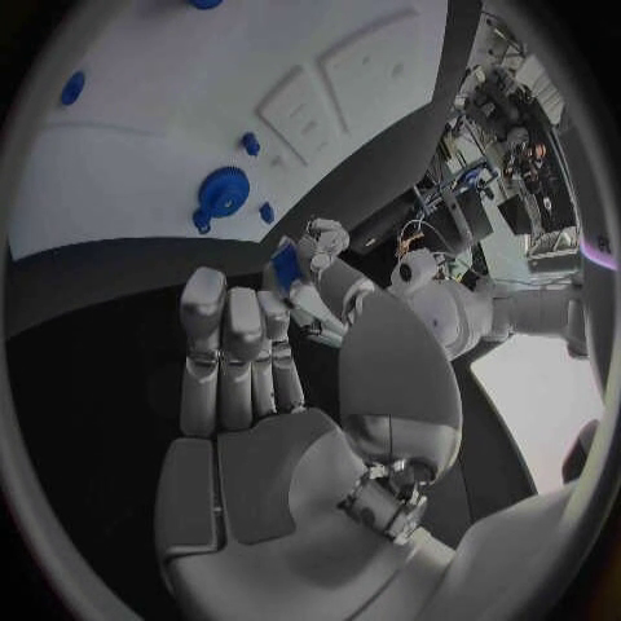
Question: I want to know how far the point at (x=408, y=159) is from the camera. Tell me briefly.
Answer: Around 31.6 cm.

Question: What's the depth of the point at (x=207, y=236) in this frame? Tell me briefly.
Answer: 22.9 cm.

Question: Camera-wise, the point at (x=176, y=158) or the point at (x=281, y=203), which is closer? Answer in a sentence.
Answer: The nearer one is the point at (x=176, y=158).

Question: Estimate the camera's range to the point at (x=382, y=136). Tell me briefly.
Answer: 21.7 cm.

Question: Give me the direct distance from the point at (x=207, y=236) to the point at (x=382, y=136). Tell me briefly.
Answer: ~30.9 cm

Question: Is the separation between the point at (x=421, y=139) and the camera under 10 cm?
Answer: no

